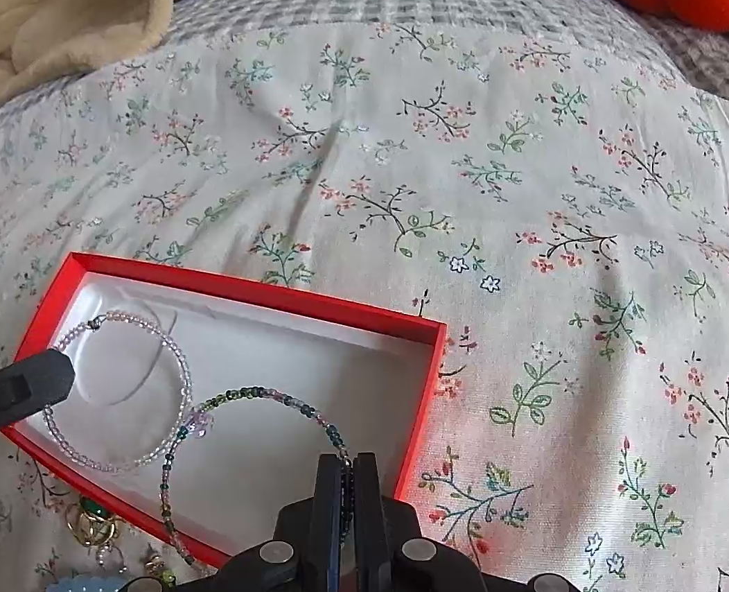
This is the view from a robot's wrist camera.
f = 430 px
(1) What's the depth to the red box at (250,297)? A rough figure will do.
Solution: ~6 inches
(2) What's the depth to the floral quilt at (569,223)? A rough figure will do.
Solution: ~9 inches
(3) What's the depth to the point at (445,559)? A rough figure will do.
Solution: ~3 inches
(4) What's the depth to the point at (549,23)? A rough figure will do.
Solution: ~13 inches
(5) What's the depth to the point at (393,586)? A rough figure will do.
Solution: ~3 inches
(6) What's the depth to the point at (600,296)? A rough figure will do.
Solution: ~8 inches
